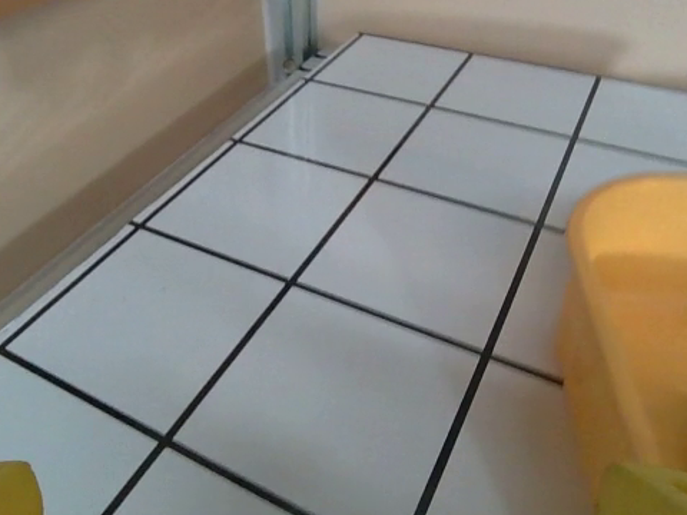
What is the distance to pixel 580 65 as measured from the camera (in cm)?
45.8

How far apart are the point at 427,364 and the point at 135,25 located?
0.294 metres

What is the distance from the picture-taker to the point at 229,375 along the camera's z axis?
0.789 ft

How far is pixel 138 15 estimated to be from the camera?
37.2 cm

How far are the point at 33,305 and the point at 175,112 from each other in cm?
20.9

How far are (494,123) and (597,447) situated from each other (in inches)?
10.30

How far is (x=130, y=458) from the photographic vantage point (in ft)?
0.692

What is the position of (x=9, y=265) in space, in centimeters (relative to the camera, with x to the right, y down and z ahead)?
(-20.1, 0.5, 32.7)

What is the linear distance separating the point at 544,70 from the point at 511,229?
8.08 inches

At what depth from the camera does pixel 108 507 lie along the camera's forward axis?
196 mm

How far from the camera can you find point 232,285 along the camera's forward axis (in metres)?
0.281

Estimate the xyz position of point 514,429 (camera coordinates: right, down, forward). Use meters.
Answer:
(0.067, 0.068, 0.223)

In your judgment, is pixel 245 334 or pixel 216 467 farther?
pixel 245 334

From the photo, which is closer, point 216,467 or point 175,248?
point 216,467

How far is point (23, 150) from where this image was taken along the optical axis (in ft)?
1.044

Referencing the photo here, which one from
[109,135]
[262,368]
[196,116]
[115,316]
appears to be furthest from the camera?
[196,116]

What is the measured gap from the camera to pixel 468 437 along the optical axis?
0.725 feet

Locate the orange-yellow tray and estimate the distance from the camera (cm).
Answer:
[669,326], 25.7 cm
